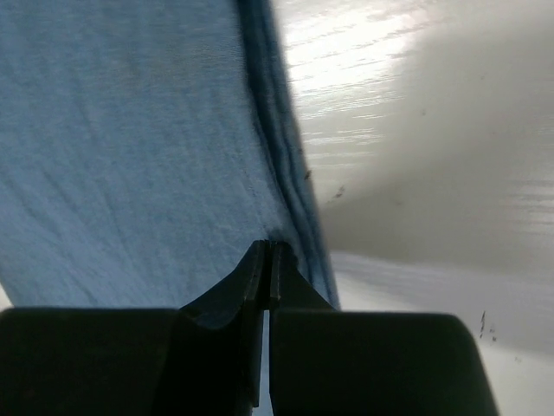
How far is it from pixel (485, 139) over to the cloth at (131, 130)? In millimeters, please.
About 146 mm.
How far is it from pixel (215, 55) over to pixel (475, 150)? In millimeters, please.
About 89 mm.
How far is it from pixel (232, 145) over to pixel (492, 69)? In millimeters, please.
About 89 mm.
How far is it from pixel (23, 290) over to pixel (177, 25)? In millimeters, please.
About 420 mm.
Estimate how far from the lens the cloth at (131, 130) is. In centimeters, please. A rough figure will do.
16 cm from the camera.
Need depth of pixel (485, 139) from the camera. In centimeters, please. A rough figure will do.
Roughly 9 cm.
